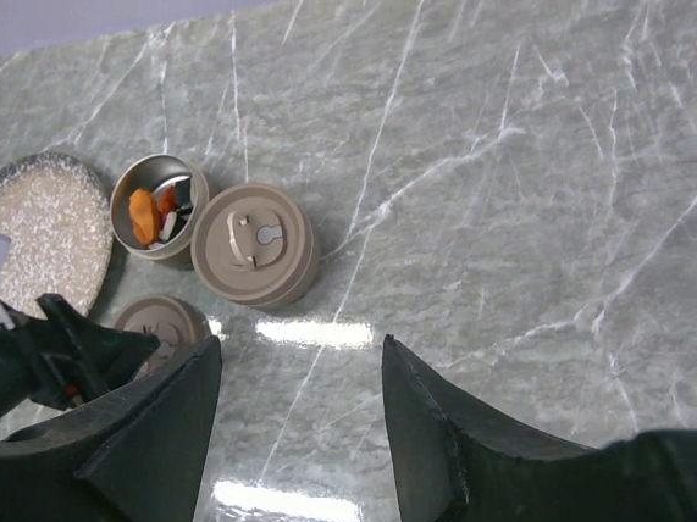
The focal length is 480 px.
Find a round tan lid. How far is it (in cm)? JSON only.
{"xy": [255, 249], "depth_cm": 44.6}
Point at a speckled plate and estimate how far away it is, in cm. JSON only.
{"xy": [44, 200], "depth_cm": 61.3}
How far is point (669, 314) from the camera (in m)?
0.390
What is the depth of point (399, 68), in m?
0.507
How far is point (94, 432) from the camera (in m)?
0.076
